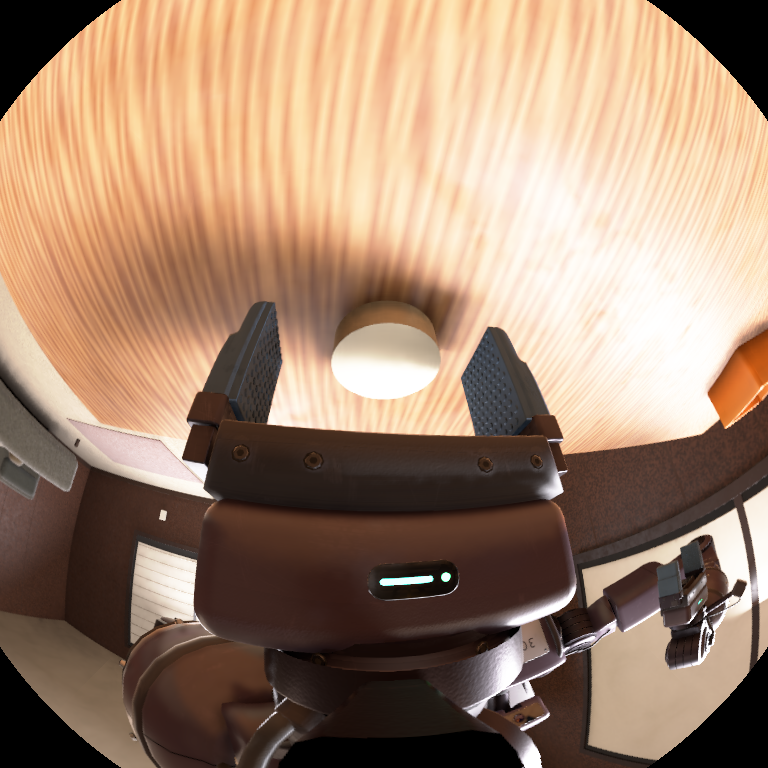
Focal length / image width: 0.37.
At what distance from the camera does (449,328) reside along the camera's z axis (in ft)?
0.48

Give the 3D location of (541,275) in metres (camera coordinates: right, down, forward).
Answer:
(0.080, -0.055, 0.120)

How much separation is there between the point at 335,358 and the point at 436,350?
0.05 metres

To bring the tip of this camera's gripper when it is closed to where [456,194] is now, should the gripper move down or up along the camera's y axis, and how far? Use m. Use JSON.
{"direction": "up", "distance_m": 0.057}

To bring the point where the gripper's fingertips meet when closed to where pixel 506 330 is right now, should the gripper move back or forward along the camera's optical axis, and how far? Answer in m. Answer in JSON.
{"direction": "forward", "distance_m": 0.019}

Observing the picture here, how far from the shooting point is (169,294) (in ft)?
0.38

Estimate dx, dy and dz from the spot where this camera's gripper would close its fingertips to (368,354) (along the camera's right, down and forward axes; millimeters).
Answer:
(-6, 5, 6)

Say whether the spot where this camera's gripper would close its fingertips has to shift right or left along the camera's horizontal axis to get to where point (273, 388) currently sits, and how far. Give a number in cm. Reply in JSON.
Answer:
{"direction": "left", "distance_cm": 4.8}

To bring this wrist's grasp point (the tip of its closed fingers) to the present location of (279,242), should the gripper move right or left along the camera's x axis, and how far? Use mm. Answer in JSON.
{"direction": "left", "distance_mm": 43}

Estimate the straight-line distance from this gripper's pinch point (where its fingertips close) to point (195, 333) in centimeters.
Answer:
11.1

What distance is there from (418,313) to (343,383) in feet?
0.18

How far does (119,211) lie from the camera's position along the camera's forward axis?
0.07 m

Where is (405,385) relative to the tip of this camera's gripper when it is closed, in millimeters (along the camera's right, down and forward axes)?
(14, 20, 26)

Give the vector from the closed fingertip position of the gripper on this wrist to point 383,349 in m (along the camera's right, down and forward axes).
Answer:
(0.002, 0.003, 0.004)

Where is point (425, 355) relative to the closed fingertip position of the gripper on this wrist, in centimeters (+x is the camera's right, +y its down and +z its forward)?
(2.2, 0.5, 0.8)

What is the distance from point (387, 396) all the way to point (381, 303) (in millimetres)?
56

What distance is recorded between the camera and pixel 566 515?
1350 millimetres

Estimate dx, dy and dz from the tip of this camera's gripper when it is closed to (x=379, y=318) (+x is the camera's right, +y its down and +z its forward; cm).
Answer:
(0.0, -1.0, -0.6)

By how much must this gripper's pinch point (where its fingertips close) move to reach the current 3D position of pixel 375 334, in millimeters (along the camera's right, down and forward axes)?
(-2, -3, -4)

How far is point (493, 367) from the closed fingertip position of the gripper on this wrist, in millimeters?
53
